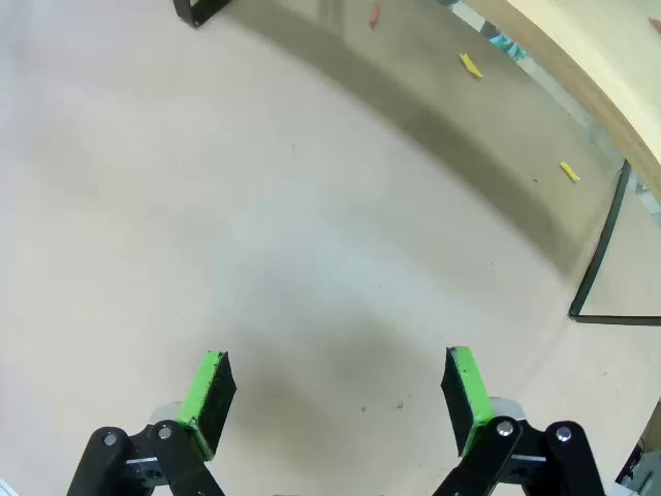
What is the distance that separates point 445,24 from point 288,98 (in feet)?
0.562

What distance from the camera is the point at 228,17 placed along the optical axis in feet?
0.855

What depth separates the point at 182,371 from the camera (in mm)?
232

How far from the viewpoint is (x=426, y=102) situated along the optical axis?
27.4 cm

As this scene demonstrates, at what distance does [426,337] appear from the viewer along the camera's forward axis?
0.255 meters

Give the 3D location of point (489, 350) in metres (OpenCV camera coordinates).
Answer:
(0.120, 0.073, 0.261)

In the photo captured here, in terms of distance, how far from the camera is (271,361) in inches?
9.46

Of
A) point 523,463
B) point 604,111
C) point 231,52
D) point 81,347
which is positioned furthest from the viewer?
point 231,52

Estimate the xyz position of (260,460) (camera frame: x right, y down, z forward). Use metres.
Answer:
(-0.050, 0.144, 0.231)

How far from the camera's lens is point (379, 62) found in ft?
0.894

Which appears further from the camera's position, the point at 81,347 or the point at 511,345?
the point at 511,345

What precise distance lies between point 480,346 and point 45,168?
14.53 inches

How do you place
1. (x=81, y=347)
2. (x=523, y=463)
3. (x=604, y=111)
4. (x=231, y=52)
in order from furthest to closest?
1. (x=231, y=52)
2. (x=81, y=347)
3. (x=604, y=111)
4. (x=523, y=463)

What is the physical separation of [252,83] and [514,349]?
0.290 meters

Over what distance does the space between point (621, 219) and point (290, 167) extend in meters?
0.326

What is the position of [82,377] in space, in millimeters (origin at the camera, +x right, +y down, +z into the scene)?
(-183, 90, 220)

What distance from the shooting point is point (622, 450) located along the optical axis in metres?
0.271

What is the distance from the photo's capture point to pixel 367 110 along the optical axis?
267mm

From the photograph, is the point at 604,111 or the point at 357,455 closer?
the point at 604,111

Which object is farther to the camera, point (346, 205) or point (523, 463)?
point (346, 205)

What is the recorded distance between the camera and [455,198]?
10.59 inches

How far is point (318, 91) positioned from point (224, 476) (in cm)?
29.3

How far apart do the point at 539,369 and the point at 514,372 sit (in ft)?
0.087
